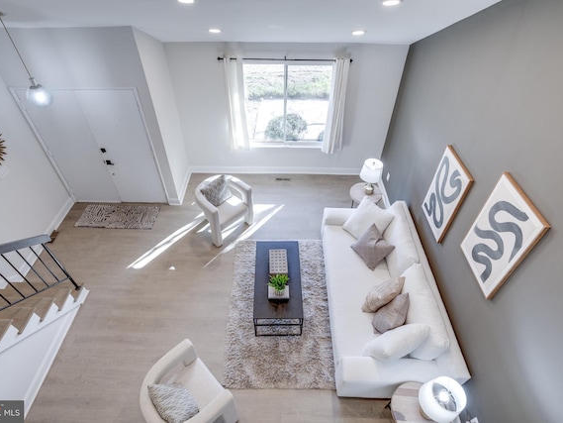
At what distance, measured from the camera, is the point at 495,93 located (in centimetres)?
229

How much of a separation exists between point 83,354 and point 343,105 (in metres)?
4.86

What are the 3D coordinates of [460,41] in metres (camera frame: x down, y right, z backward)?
(-1.65, 1.73, -2.82)

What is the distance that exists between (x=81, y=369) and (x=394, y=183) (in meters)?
4.68

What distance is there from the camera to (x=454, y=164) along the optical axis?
9.00 feet

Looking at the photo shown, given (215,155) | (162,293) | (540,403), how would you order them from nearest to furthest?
1. (540,403)
2. (162,293)
3. (215,155)

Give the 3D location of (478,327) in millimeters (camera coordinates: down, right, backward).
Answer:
(912, 1546, -2293)

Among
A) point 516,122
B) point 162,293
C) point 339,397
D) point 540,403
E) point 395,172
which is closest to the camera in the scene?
point 540,403

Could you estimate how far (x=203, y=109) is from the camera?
489cm

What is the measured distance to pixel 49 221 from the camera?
4.25m

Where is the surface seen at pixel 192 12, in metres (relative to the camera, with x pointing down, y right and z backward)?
(-1.60, -0.72, -2.26)

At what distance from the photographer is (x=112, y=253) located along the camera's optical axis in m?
4.03

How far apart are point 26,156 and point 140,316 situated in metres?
2.83

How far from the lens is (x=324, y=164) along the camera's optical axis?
220 inches

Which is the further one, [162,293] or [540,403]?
[162,293]

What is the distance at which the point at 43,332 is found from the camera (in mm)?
2863

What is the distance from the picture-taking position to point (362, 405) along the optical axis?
8.85 feet

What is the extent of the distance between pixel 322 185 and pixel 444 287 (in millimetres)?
2958

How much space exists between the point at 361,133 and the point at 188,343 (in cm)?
434

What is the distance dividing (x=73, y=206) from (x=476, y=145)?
570 cm

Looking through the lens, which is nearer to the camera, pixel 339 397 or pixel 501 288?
pixel 501 288

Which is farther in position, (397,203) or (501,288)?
(397,203)

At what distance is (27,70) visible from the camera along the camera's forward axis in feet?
10.8
